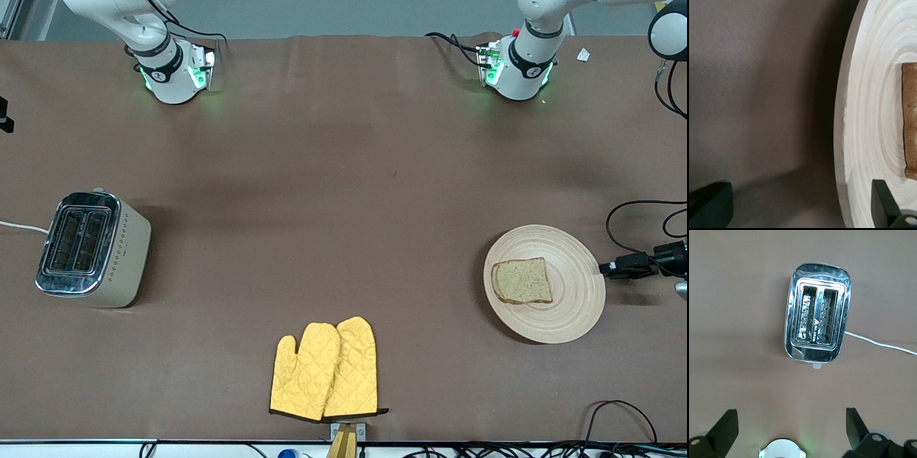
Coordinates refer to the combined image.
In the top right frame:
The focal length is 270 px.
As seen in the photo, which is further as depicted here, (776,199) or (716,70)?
(776,199)

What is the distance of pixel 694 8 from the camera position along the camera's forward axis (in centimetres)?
12.9

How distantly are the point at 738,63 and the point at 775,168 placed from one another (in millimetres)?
70

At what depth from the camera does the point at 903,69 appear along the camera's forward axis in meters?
0.25

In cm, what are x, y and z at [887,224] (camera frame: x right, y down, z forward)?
(3.7, 4.9, 11.8)

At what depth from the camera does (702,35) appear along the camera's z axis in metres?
0.13

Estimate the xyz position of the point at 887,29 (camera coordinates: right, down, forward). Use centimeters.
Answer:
(7.1, -7.1, 21.2)

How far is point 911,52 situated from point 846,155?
0.528ft

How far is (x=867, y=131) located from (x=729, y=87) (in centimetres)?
11.2

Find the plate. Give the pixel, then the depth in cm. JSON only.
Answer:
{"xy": [870, 135], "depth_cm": 21.2}

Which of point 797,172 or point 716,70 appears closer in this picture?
point 716,70

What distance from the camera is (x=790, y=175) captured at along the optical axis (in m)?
0.18

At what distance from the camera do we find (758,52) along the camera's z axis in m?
0.16

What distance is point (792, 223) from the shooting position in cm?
18.9

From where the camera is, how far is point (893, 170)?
0.25 m

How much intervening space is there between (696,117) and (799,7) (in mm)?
98

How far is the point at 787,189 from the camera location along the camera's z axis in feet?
0.60

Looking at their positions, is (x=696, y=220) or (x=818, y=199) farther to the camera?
(x=818, y=199)
